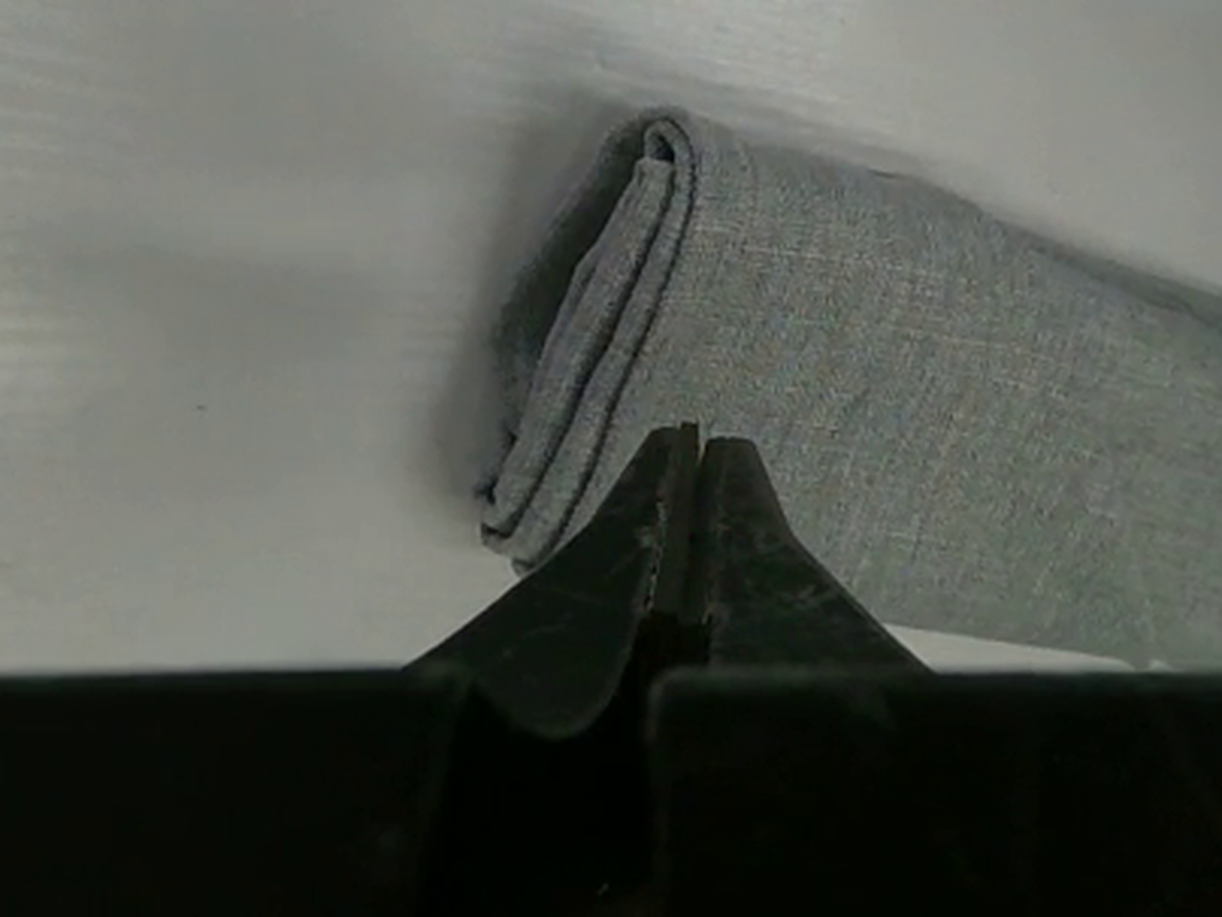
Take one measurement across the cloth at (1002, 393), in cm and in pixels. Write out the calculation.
Actual span ≈ 8.3 cm
Opposite edges: (964, 633), (1029, 233)
Span in the image = sqrt((1029 - 964)^2 + (633 - 233)^2) = 405 px
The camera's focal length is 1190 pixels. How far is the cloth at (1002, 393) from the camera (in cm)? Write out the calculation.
Depth = focal length * actual span / span in the image = 1190 * 8.3 / 405 = 24.4 cm
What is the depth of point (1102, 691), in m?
0.034
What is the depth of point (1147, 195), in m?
0.254
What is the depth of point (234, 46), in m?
0.172
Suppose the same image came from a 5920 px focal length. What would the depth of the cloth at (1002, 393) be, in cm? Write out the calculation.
Depth = focal length * actual span / span in the image = 5920 * 8.3 / 405 = 121.3 cm
